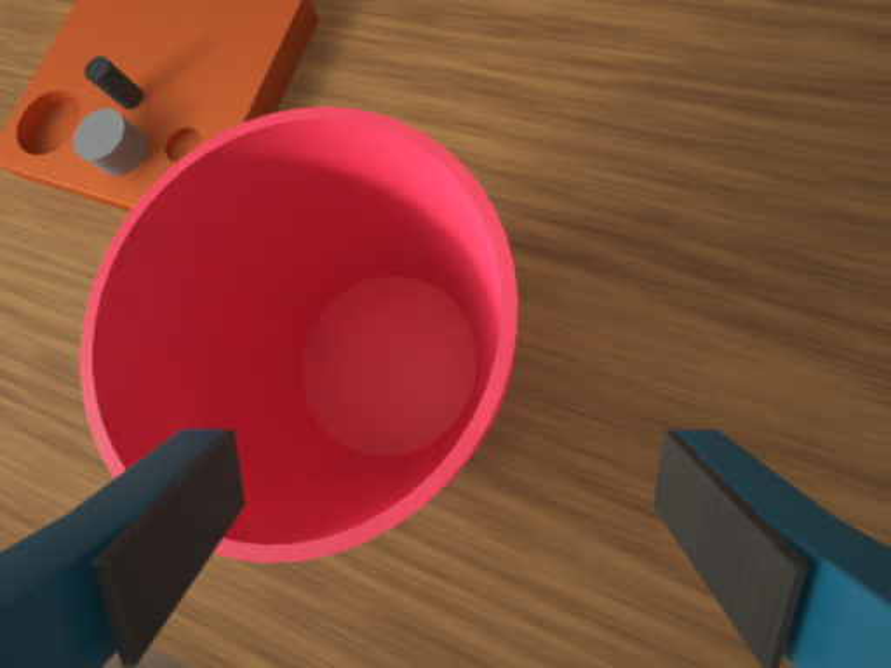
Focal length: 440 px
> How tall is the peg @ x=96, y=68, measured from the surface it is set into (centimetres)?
2.6
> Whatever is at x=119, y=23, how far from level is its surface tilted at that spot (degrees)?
0
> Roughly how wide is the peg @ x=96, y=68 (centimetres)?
1.7
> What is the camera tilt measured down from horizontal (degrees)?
75
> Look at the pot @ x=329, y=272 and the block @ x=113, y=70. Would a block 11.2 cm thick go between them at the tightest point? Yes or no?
no
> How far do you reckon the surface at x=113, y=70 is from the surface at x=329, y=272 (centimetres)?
19.3
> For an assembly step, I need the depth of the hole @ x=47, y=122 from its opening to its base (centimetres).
1.1
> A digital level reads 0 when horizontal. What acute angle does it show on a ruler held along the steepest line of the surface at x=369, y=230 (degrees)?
78
